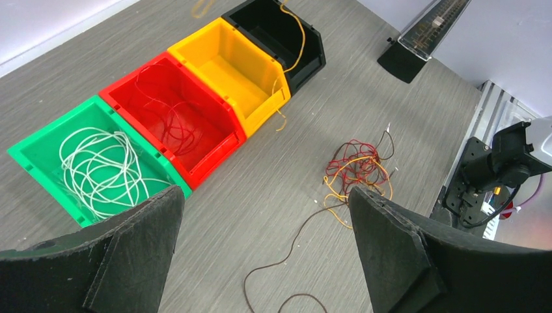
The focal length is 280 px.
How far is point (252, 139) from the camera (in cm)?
49.9
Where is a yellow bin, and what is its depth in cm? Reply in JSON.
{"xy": [236, 68], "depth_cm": 54.2}
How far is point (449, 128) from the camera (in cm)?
62.3
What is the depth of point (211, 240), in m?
0.419
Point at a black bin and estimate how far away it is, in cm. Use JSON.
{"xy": [269, 26], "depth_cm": 58.4}
